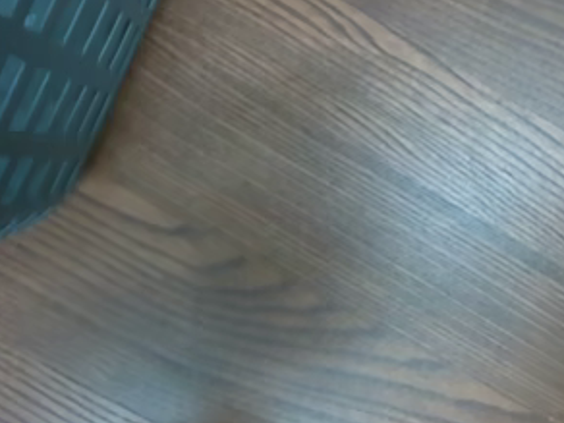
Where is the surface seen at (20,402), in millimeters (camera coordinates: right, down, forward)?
(-161, 121, 416)

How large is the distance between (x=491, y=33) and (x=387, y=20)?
0.210 ft

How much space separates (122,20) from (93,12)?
0.126 feet

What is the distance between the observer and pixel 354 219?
15.30 inches

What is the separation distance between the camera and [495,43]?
376 mm

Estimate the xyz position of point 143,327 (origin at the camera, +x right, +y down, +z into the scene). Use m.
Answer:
(-0.084, 0.073, 0.405)

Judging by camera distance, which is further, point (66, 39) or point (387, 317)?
point (387, 317)

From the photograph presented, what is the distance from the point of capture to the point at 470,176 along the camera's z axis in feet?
1.249

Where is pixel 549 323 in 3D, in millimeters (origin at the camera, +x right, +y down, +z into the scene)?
(172, 72, 379)

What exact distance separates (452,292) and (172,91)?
0.688 feet

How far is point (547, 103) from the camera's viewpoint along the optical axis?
0.374m

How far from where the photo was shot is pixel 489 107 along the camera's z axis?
378 mm

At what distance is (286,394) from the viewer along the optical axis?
0.398 metres

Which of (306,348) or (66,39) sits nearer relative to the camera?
(66,39)

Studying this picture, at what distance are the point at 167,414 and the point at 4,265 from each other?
0.438 ft

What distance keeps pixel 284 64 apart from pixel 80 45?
0.139 m

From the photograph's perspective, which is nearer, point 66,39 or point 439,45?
point 66,39

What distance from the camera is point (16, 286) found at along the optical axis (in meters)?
0.412

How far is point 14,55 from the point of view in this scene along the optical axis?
231 millimetres

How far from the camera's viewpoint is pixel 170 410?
407mm

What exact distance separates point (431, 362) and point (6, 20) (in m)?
0.292
